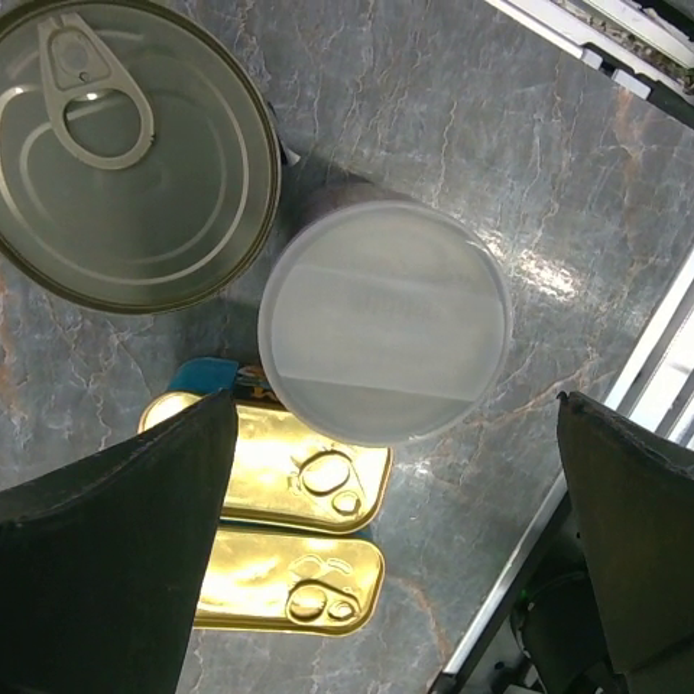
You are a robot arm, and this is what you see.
Question: Which direction in the picture, left or right, would the pull-tab lid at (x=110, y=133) travel if it were pushed directly toward the gripper?
[a] right
[b] left
Answer: [a] right

Question: Relative to the pull-tab lid, is the camera's pointing error a rightward one?
[a] no
[b] yes
Answer: [b] yes

